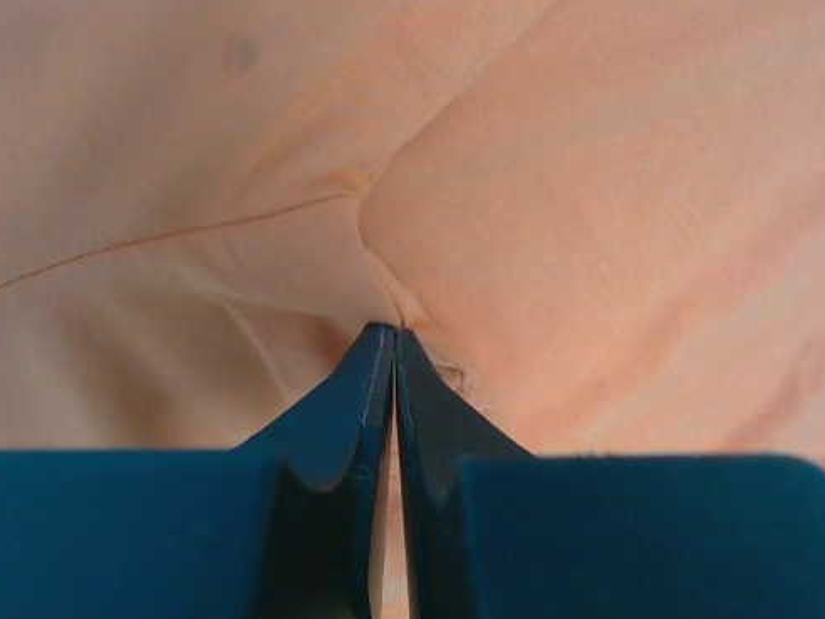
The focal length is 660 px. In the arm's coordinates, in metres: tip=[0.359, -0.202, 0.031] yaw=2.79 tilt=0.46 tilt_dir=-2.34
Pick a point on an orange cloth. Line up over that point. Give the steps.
Orange cloth: pixel (589, 118)
Going straight down, the gripper lands at: (389, 336)
Gap right in the image: about 0.050 m
Gap up in the image: about 0.045 m
Image right, in the arm's axes = (cos(yaw), sin(yaw)) = (cos(2.79), sin(2.79)) = (-0.939, 0.344)
Image up, in the arm's axes = (-sin(yaw), cos(yaw)) = (-0.344, -0.939)
Move = gap right * image right + gap up * image up = 0.050 * (-0.939, 0.344) + 0.045 * (-0.344, -0.939) = (-0.062, -0.025) m
New position = tip + move = (0.359, -0.202) + (-0.062, -0.025) = (0.297, -0.227) m
Distance to move = sqrt((-0.062)^2 + (-0.025)^2) = 0.067 m
Already lined up (within 0.02 m)? 0.067 >= 0.02, so no
